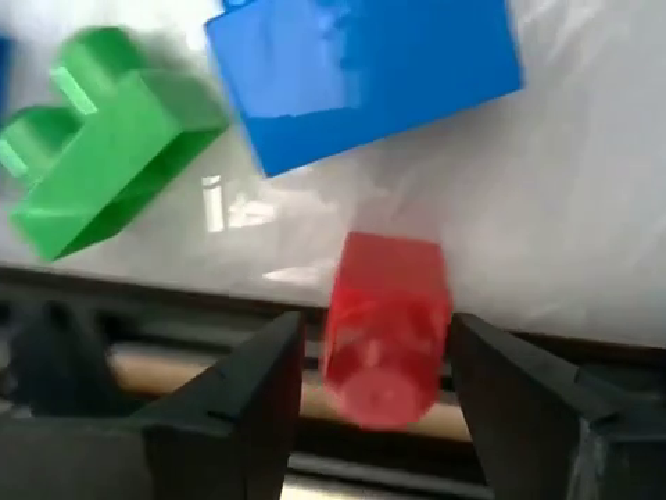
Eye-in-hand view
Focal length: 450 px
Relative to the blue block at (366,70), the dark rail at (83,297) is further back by 5.8 cm.
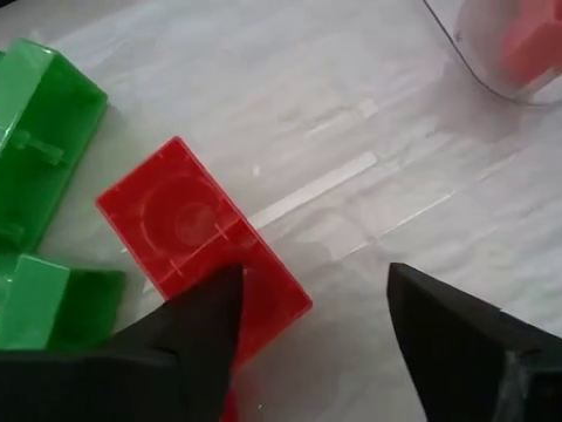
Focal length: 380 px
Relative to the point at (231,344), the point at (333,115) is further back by 6.0 cm.
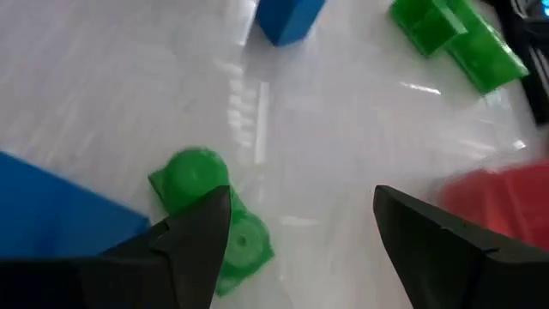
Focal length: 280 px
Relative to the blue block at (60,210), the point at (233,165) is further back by 6.2 cm.
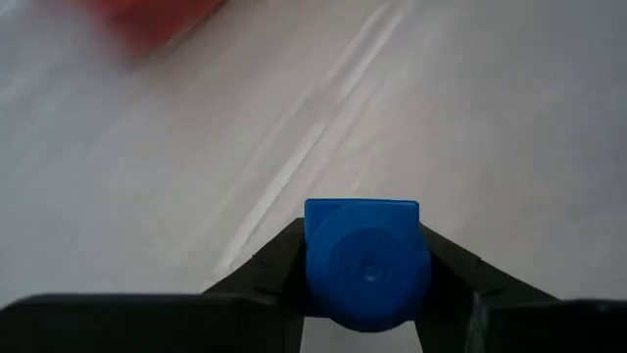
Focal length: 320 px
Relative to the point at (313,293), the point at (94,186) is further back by 9.0 cm.
